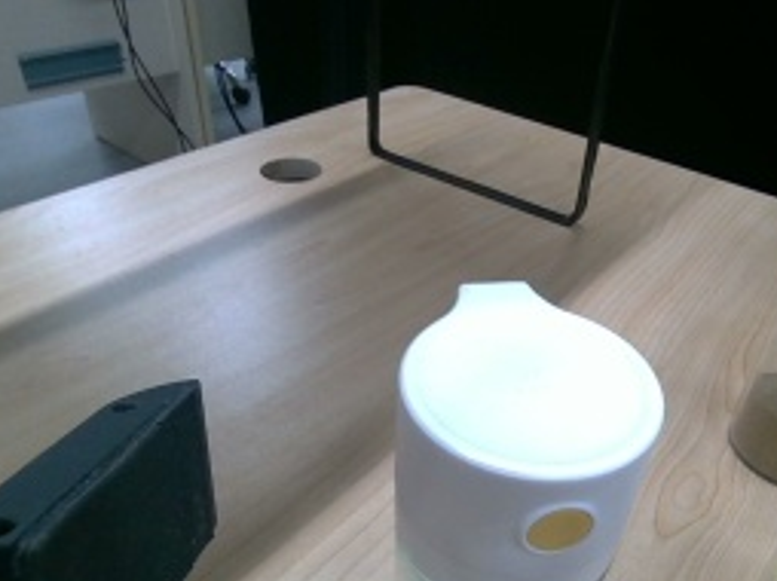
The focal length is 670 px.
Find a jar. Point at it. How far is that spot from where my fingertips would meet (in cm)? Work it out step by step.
Where the fingertips would meet: pixel (500, 409), depth ≈ 11.4 cm
Jar: pixel (530, 402), depth ≈ 17.4 cm
Ahead = object depth − fingertip depth = 17.4 − 11.4 = 6.0 cm
Right of the fingertips ≈ 1.3 cm
Down from the fingertips ≈ 0.2 cm
Straight-line distance = √(ahead² + right² + down²) = √(6.0² + 1.3² + 0.2²) = 6.1 cm
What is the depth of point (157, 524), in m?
0.08
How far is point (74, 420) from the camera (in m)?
0.35
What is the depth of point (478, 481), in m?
0.16
